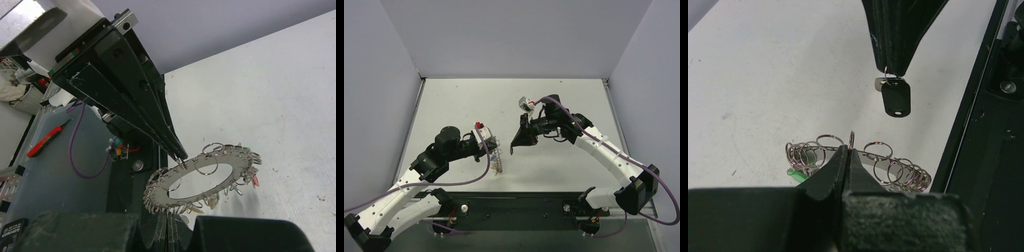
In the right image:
Question: The spot at (x=753, y=220) and the black key seen at (x=896, y=98): which of them is farther from the lens? Return JSON.
Answer: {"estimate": "black key seen at (x=896, y=98)"}

Question: Between the spot at (x=995, y=12) and the black key seen at (x=896, y=98), how far is it, in metres? Return JSON.
Answer: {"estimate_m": 0.516}

Question: How much distance lies between the spot at (x=715, y=103) and the spot at (x=982, y=220), point to point, in metres? Return JSON.
Answer: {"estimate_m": 0.574}

